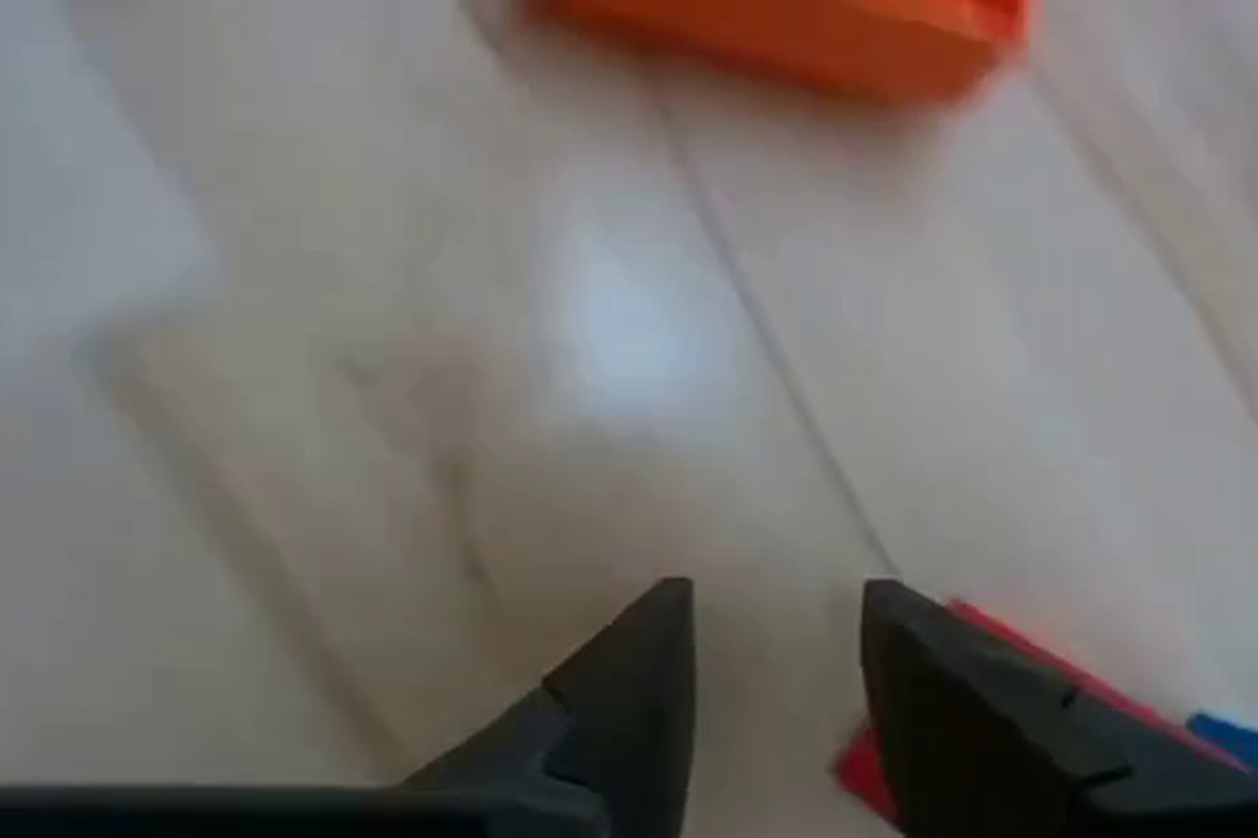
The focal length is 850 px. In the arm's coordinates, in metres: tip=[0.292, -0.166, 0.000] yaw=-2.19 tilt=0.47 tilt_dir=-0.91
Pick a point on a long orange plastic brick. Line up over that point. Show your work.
Long orange plastic brick: at (884, 50)
Going straight down, the gripper lands at: (777, 616)
Offset right in the picture ≈ 0.010 m
Offset up in the picture ≈ 0.071 m
Picture right, in the arm's axes = (cos(yaw), sin(yaw)) = (cos(-2.19), sin(-2.19)) = (-0.580, -0.814)
Picture up, in the arm's axes = (-sin(yaw), cos(yaw)) = (0.814, -0.580)
Move = offset right × picture right + offset up × picture up = 0.010 × (-0.580, -0.814) + 0.071 × (0.814, -0.580) = (0.052, -0.049) m
Goal = tip + move = (0.292, -0.166) + (0.052, -0.049) = (0.344, -0.215) m
Length of the move = √(0.052² + (-0.049)²) = 0.071 m
Lined up to begin with (within 0.02 m)? 0.071 ≥ 0.02, so no
